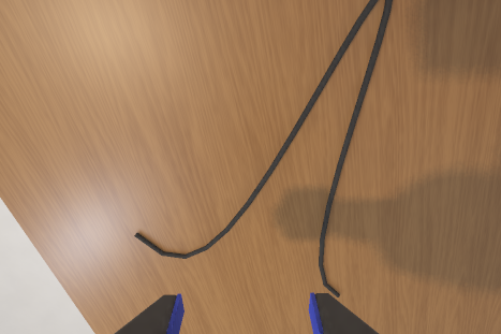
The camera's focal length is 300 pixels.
Viewed through the wrist-mounted camera, point 295,17 is displaced vertically from the gripper's boresight by 99 mm up.
Point 132,281 lies ahead of the gripper tips, along the gripper axis, by 98 mm.
Relative to the end effector, point 132,281 falls on the left.
The TCP must translate sideways to align with point 127,266, by 96 mm to the left.
Compared with the jaws, point 295,17 is off to the right.
